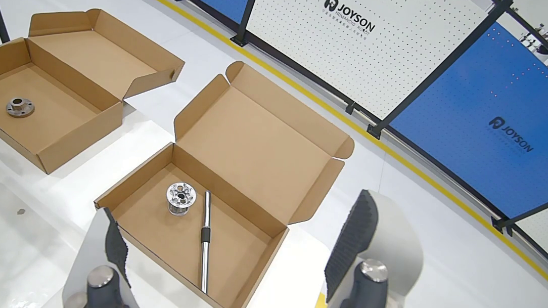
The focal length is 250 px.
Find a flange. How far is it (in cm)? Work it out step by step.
Pixel: (18, 109)
Endpoints: (6, 108), (34, 108)
Size in pixels = 34 − 6 = 28 px
Real size ≈ 5.6 cm
Depth = focal length × real size ÷ size in pixels = 250 × 5.6 ÷ 28 = 50.0 cm
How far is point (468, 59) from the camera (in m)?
1.243
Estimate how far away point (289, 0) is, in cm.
147.5
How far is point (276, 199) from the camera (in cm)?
51.3
